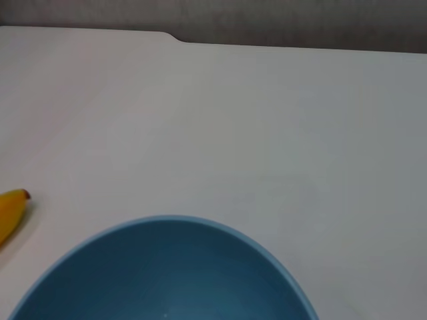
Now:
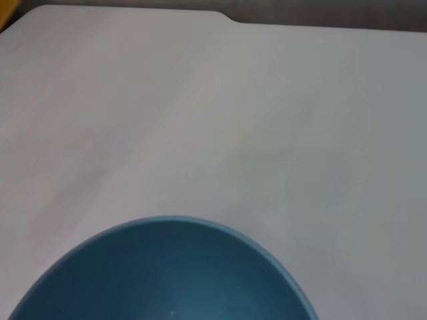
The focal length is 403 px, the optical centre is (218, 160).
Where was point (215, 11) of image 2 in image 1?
[164, 32]
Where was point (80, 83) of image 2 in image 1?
[32, 98]
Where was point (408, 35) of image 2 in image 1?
[327, 54]
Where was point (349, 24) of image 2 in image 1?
[280, 45]
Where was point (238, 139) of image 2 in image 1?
[178, 144]
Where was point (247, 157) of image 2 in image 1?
[185, 159]
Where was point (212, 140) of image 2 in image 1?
[155, 146]
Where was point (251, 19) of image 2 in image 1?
[195, 40]
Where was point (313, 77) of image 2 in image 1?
[246, 90]
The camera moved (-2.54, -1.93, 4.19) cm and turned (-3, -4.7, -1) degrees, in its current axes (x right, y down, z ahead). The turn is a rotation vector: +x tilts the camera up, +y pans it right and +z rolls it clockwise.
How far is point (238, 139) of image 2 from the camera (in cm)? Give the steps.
Match in image 1: (178, 144)
Lens distortion: small
With the camera's turn undone = (178, 144) rotated by (3, 4.7, 1) degrees = (212, 123)
Shift in x = 212 − 238 = -26 px
Pixels from centre = 212 − 218 = -6 px
Depth = (focal length × move right − pixels from centre × move ahead) / shift = (403 × (-2.54) − (-6) × 4.19) / (-26) = (-1023.62 − (-25.14)) / (-26) = -998.48 / (-26) = 38.4 cm
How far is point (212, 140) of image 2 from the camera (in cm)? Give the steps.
Match in image 1: (155, 146)
Lens distortion: small
With the camera's turn undone = (155, 146) rotated by (3, 4.7, 1) degrees = (189, 124)
Shift in x = 189 − 212 = -23 px
Pixels from centre = 189 − 218 = -29 px
Depth = (focal length × move right − pixels from centre × move ahead) / shift = (403 × (-2.54) − (-29) × 4.19) / (-23) = (-1023.62 − (-121.51)) / (-23) = -902.11 / (-23) = 39.2 cm
